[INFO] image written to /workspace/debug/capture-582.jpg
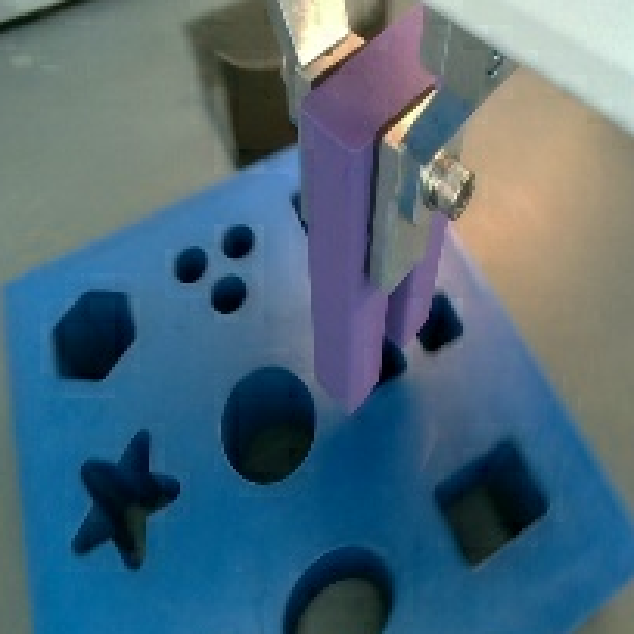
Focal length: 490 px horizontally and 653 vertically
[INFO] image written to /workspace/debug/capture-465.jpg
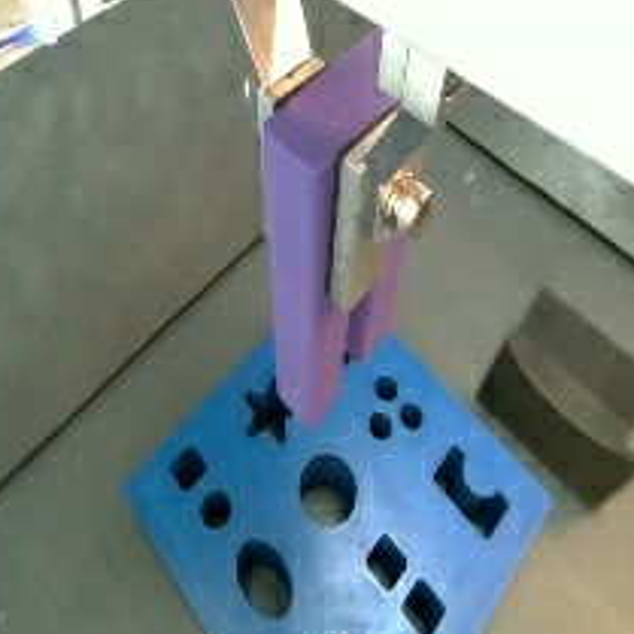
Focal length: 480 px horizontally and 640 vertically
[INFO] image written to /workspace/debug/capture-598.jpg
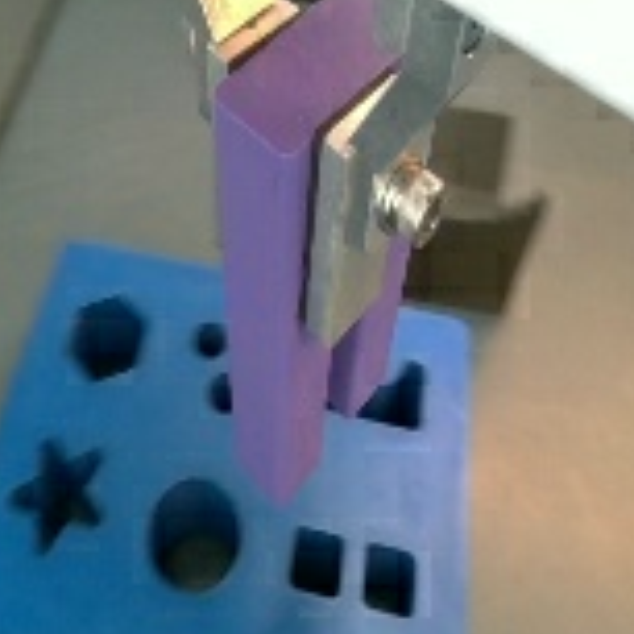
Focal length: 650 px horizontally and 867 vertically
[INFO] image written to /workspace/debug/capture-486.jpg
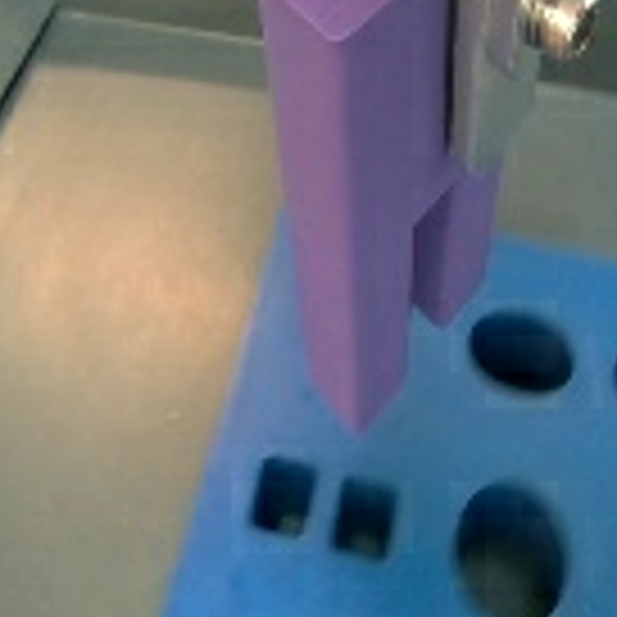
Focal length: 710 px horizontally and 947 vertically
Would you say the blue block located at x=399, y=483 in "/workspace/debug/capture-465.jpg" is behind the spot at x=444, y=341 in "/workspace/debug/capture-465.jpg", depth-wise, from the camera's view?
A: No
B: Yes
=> A
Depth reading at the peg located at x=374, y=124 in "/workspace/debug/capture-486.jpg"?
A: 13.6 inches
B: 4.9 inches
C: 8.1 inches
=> B
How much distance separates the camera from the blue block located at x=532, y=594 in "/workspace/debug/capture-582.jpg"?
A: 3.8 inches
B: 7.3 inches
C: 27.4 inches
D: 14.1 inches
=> B
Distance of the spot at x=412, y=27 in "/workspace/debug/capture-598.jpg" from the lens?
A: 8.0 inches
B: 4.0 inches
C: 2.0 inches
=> B
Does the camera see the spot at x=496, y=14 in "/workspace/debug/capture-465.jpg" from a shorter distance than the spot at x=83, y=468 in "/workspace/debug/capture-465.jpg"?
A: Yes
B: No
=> A
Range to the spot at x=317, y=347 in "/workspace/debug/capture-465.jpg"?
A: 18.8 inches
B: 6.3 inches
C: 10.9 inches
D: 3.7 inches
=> B
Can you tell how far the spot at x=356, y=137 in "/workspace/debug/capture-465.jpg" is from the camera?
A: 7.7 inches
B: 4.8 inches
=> B
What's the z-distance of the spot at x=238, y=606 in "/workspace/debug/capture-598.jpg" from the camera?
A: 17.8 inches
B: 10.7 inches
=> B
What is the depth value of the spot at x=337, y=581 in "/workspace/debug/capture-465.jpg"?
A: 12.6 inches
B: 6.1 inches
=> A
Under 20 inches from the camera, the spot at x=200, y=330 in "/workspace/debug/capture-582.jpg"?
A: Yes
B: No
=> A
